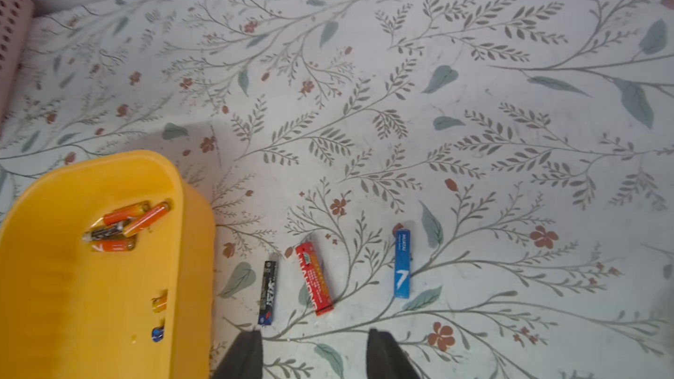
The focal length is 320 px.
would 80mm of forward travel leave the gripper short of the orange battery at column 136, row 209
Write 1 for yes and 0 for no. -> 1
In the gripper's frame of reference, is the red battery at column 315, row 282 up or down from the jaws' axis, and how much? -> 76mm down
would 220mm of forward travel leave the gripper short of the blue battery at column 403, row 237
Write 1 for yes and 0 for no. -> 0
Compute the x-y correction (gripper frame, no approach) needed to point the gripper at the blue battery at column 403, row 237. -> 62mm right; 49mm down
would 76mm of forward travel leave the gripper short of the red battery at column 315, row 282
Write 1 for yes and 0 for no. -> 1
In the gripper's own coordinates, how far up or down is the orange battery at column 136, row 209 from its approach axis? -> 69mm down
